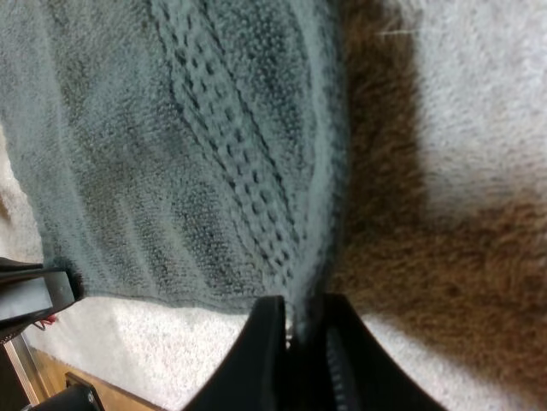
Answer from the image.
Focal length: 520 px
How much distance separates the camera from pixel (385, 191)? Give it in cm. 11.6
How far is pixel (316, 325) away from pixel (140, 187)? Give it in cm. 12.1
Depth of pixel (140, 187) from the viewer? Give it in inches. 8.0
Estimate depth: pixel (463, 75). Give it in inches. 3.7
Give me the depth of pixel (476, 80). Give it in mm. 92
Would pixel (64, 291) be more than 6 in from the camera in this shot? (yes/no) yes
